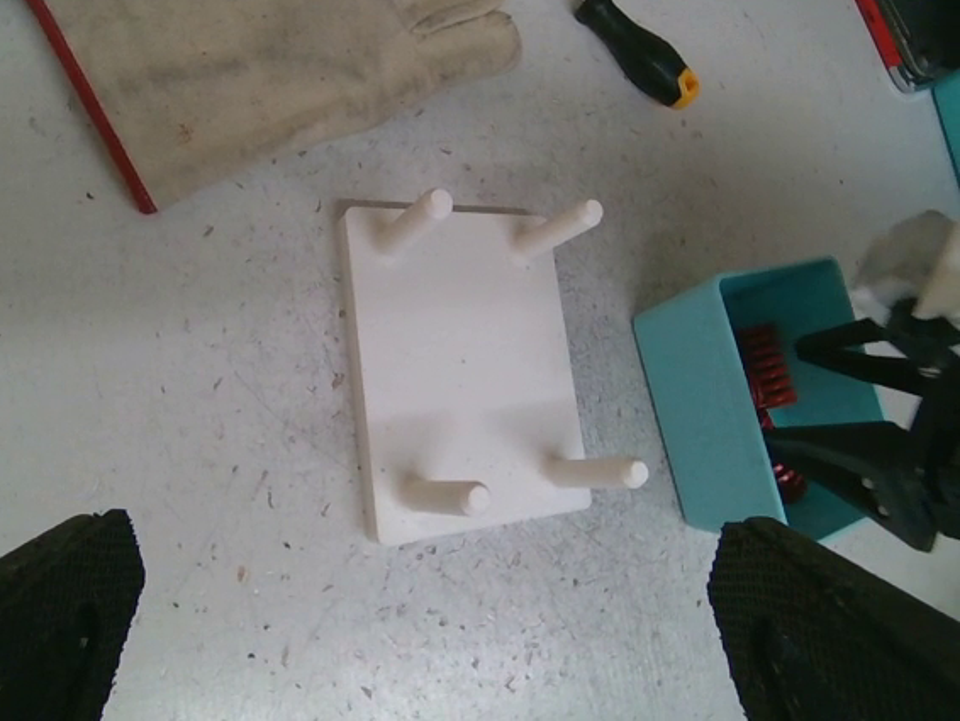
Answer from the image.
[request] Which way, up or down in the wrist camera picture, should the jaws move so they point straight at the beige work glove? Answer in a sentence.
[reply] Shift up, then it points at the beige work glove.
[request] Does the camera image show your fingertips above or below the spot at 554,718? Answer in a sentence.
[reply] In the camera image, the fingertips are above the spot at 554,718.
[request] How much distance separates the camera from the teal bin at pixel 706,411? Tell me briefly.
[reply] About 0.351 meters from the camera.
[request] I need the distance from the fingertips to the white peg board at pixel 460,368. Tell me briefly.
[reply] I'd put it at 0.232 meters.
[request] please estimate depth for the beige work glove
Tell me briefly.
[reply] The beige work glove sits about 0.311 meters away.
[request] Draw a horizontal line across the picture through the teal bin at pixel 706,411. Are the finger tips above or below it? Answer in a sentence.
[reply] In the picture, the finger tips are below the teal bin at pixel 706,411.
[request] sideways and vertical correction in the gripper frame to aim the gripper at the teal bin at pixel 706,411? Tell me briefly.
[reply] Shift 0.145 meters to the right and 0.123 meters down.
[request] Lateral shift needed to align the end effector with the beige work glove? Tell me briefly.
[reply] I'd say 0.095 meters to the left.
